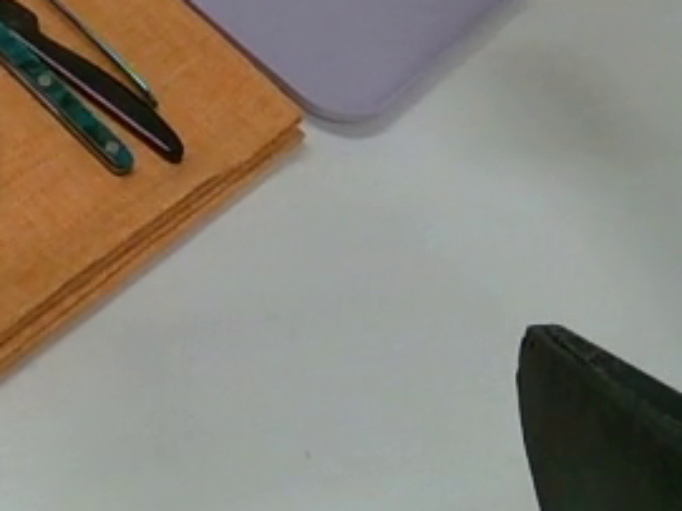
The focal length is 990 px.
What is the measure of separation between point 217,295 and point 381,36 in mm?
195

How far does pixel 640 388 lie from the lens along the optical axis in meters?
0.116

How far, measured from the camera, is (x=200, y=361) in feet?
1.366

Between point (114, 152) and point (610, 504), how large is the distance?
1.165 ft

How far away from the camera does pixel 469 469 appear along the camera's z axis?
1.429 feet

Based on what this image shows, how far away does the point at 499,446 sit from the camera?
17.59 inches

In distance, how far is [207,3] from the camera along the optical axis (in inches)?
20.27

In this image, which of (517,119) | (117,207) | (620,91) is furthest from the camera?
(620,91)

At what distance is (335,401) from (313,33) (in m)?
0.209

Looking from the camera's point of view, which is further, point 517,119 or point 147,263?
point 517,119

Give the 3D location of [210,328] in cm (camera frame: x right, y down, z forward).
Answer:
(-5.7, 3.2, 42.6)

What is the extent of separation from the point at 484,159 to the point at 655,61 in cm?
16.6

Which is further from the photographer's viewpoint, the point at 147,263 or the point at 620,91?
the point at 620,91

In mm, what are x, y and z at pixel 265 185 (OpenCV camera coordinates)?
(-37, -34, 475)

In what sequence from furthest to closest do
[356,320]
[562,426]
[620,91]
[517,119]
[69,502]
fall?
[620,91] > [517,119] > [356,320] > [69,502] > [562,426]

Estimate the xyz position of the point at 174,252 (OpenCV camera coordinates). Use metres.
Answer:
(-0.075, -0.001, 0.439)

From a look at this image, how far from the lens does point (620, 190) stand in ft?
1.825

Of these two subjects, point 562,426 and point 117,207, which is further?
point 117,207

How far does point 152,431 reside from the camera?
39.4 cm

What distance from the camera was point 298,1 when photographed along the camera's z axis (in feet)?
1.770

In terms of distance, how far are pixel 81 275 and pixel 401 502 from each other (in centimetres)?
16.4

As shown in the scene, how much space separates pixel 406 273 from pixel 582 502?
1.163 ft

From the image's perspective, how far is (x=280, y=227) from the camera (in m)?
0.465
